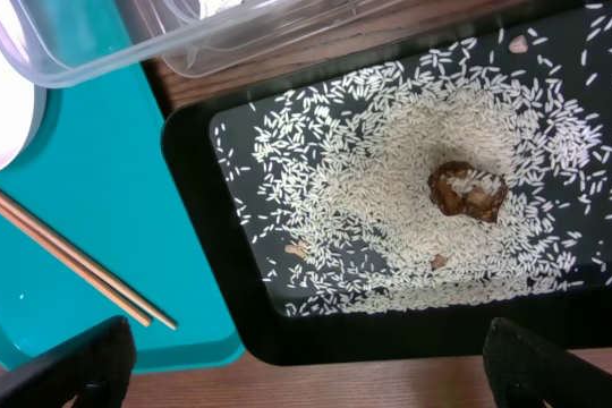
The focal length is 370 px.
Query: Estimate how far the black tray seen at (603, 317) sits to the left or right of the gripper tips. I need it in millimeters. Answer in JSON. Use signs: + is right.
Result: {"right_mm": 180}
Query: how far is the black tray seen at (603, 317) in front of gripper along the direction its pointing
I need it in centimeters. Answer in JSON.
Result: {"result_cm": 10.2}
